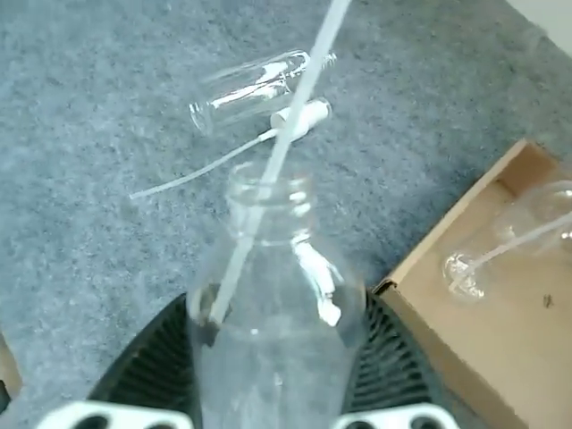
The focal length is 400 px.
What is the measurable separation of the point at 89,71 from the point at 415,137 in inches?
9.39

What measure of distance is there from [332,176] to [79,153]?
0.162 m

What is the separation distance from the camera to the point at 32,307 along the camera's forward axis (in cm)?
20.6

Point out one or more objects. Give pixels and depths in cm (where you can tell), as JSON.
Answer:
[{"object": "bare clear bottle", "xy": [255, 85]}, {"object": "clear plastic bottle", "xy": [269, 215]}, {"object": "grey carpet", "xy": [108, 107], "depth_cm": 27.0}]

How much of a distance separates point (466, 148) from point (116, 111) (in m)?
0.254

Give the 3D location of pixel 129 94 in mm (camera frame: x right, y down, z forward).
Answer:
(-116, -83, 279)

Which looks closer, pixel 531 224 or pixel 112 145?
pixel 531 224

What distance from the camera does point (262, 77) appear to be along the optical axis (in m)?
0.308

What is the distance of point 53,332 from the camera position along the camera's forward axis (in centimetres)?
20.2

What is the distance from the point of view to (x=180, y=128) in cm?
27.3

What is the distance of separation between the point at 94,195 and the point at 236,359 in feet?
0.603

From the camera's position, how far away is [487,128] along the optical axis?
0.323m

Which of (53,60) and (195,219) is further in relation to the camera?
(53,60)

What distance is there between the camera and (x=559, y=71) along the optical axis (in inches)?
14.79

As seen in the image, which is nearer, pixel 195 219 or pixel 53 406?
pixel 53 406

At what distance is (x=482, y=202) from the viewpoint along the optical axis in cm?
28.5

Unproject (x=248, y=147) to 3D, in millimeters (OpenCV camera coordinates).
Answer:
(-34, -47, 275)

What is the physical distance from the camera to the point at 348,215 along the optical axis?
0.864ft
